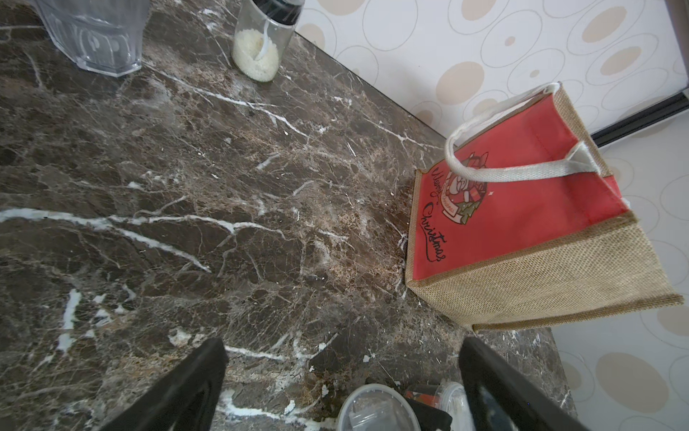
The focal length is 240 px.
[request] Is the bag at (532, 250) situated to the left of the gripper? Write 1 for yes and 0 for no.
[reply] 0
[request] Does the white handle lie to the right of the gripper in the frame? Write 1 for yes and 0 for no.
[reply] 1
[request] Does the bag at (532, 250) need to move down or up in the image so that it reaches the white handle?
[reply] up
